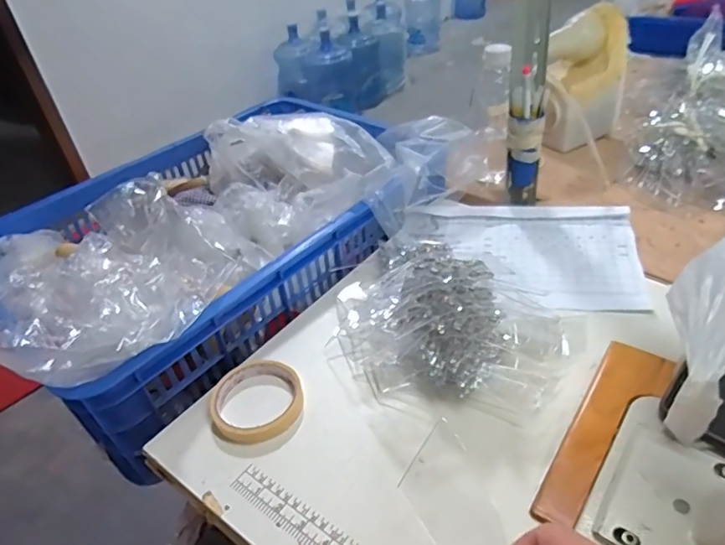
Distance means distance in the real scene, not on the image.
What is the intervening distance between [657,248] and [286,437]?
507 millimetres

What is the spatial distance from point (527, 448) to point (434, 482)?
8.7cm

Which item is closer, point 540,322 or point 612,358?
point 612,358

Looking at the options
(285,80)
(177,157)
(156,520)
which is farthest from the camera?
(285,80)

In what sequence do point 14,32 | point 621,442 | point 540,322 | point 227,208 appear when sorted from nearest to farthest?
point 621,442 < point 540,322 < point 227,208 < point 14,32

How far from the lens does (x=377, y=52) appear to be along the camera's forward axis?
2690 mm

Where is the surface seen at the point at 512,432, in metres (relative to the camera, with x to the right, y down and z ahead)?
(0.134, 0.142, 0.473)

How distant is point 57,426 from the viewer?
4.540 feet

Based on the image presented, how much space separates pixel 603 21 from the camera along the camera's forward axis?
821mm

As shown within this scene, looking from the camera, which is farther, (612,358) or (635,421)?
(612,358)

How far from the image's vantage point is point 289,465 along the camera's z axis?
469mm

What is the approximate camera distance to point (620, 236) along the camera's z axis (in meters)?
0.66

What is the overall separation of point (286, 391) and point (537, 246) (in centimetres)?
36.6

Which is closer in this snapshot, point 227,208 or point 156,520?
point 227,208

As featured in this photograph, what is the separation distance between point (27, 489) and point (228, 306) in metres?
1.09

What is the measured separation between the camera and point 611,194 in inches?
30.88

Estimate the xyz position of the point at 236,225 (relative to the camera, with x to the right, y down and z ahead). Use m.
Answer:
(-0.156, -0.059, 0.658)

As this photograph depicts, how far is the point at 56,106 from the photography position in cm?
190.6

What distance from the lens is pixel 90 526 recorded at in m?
1.21

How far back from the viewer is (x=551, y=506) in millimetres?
415

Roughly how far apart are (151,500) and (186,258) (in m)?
0.85

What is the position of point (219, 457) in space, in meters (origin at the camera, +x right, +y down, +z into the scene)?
(-0.129, 0.167, 0.479)

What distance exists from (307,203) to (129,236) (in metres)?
0.23
